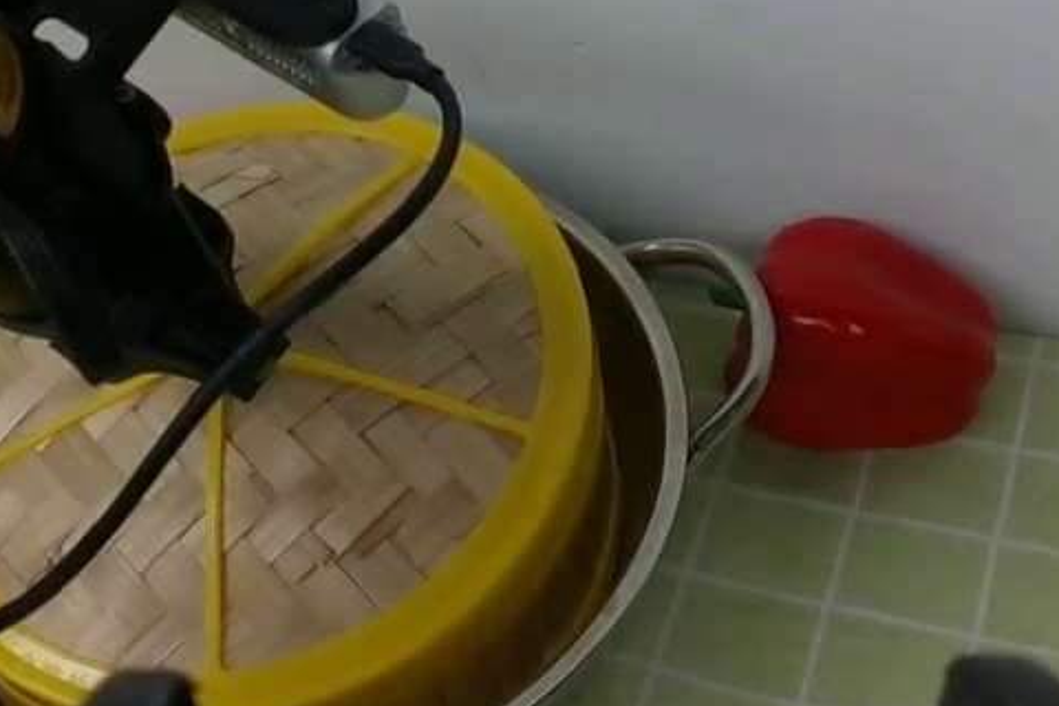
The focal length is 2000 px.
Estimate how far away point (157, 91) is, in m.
0.781
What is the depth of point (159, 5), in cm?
51.7
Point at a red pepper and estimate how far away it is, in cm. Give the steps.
Position in the image: (885, 327)
Edges: (871, 449), (881, 229)
Size in pixels = sqrt((881 - 871)**2 + (449 - 229)**2) = 220 px
Actual size ~ 7.6 cm
Depth = focal length * actual size / size in pixels = 2000 * 7.6 / 220 = 69.1 cm
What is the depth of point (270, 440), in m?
0.608
